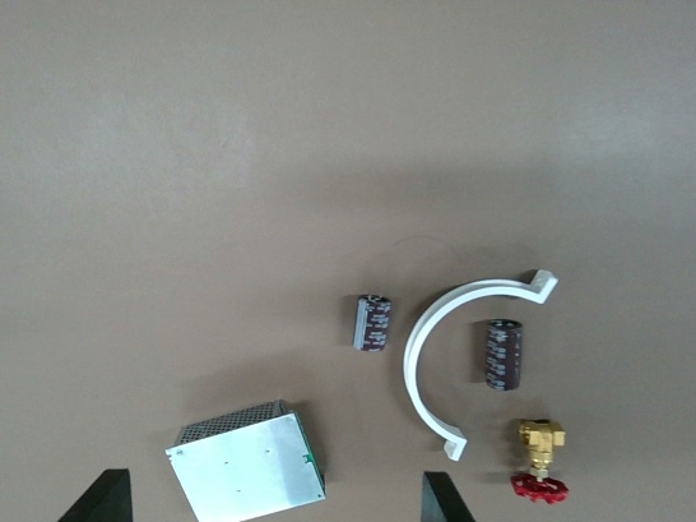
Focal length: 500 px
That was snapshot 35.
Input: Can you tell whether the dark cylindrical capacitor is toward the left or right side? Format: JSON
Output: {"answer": "right"}
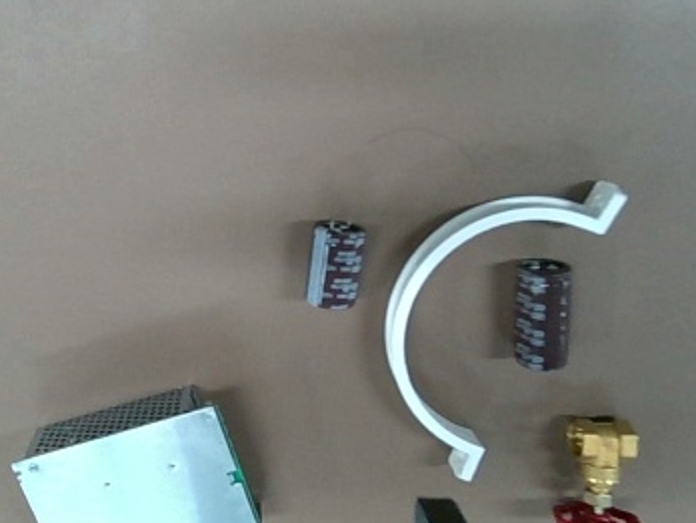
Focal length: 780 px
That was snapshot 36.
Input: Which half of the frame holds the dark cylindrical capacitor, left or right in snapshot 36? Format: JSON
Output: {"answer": "right"}
